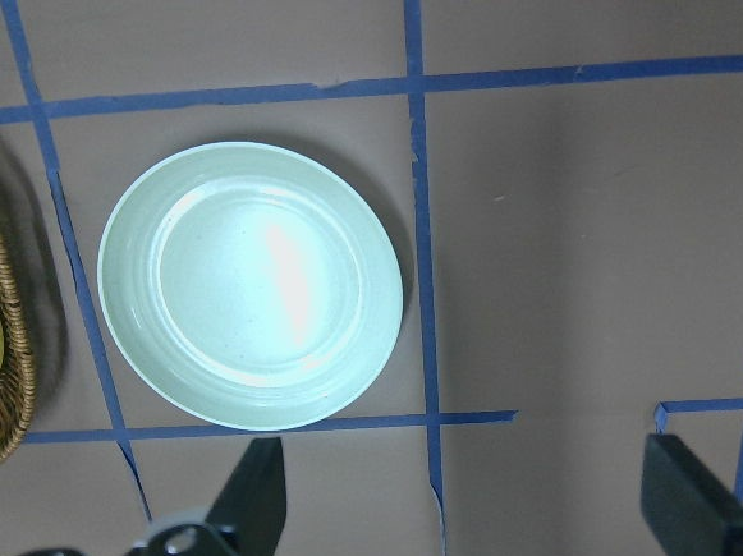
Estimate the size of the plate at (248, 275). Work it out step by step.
Real size ≈ 19.6 cm
Opposite edges: (99, 285), (400, 285)
Apparent size = 400 - 99 = 301 px
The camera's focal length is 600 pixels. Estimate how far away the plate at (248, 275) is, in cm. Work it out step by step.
Distance = focal length * real size / apparent size = 600 * 19.6 / 301 = 39.1 cm
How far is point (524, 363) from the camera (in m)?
0.432
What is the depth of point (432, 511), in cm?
47.8
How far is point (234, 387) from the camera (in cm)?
42.6
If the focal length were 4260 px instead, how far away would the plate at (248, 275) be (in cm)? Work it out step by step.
Distance = focal length * real size / apparent size = 4260 * 19.6 / 301 = 277.4 cm
